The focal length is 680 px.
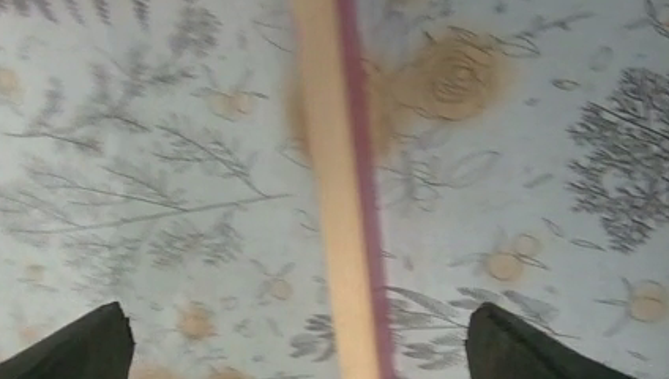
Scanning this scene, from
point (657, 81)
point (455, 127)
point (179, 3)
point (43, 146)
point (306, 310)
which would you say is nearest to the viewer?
point (657, 81)

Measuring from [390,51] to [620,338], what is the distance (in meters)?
0.125

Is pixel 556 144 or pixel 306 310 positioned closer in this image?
pixel 556 144

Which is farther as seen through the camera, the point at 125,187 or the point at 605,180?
the point at 125,187

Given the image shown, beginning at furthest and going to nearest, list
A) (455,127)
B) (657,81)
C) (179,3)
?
(179,3)
(455,127)
(657,81)

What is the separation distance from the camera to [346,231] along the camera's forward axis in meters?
0.250

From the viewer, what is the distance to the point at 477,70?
0.734 feet

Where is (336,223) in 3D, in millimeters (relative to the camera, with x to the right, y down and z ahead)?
(1, 13, 251)

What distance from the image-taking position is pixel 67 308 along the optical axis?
1.054ft

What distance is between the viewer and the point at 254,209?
0.268 m

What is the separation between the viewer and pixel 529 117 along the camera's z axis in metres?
0.222

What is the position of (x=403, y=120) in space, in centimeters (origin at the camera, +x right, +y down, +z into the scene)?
(2.3, -2.3, 23.7)

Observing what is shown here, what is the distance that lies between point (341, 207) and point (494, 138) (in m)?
0.058

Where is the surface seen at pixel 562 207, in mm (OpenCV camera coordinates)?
(74, 6, 227)

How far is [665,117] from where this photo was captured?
0.209 m

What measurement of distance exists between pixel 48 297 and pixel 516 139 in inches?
9.11

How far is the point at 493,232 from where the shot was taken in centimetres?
23.8

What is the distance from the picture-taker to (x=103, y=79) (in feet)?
0.898

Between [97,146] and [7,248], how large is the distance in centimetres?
8.4

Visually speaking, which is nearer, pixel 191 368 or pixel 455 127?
pixel 455 127

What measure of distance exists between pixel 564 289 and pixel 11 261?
0.828 ft

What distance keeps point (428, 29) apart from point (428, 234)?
71 mm

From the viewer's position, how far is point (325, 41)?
0.229 meters
